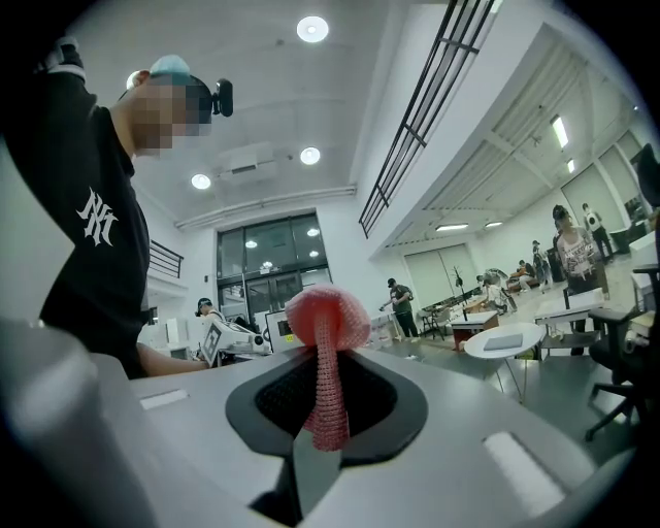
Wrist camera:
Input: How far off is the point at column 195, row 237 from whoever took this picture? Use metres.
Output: Its depth is about 4.353 metres.
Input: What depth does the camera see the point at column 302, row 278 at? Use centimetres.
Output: The depth is 459.1 centimetres.
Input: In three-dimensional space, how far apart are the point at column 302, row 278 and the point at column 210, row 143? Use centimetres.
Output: Best guess: 461.9 centimetres.
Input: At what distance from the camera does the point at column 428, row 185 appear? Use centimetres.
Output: Maybe 185.8 centimetres.
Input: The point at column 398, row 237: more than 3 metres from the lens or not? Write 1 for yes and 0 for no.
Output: 1
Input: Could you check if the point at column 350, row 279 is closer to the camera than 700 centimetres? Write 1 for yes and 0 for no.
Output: 1
